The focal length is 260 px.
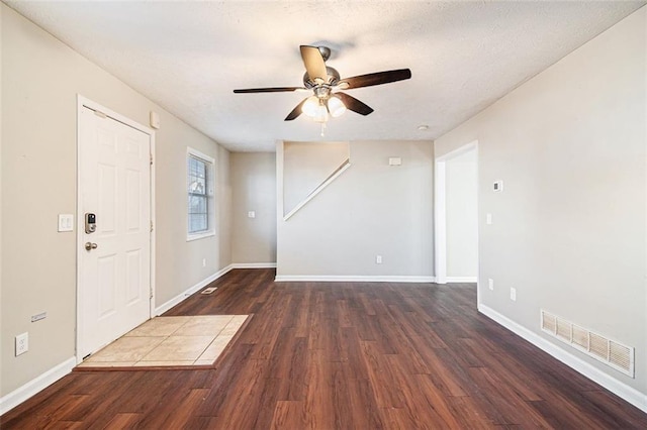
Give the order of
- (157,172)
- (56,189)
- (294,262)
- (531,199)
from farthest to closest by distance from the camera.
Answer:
(294,262) → (157,172) → (531,199) → (56,189)

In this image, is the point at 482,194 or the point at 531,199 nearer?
the point at 531,199

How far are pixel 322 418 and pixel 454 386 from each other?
96 centimetres

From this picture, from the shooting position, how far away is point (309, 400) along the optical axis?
1.70 metres

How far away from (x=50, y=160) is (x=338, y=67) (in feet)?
7.42

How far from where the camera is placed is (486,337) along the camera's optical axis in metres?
2.57

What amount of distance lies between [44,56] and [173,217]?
197 centimetres

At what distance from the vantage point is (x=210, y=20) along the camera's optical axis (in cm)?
170

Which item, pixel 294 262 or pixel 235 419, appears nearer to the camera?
pixel 235 419

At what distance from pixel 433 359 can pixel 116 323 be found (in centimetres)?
286

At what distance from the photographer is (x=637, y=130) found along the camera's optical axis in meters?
1.65

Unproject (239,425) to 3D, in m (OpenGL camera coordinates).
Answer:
(-0.48, -1.19, -1.50)

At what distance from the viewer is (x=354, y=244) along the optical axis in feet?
15.6

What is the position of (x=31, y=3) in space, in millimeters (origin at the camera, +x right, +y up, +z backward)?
(-1748, 1269, -1586)

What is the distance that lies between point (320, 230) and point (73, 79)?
141 inches

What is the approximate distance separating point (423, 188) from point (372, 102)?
2260 mm

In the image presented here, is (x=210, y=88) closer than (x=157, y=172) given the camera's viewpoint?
Yes

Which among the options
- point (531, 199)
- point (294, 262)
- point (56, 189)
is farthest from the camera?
point (294, 262)

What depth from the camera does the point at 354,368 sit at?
204 centimetres

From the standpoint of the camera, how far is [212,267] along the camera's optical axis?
476cm

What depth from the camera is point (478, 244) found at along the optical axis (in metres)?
3.34

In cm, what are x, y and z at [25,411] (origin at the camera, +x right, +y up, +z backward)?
(-180, -119, -160)

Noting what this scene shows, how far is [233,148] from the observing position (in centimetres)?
538
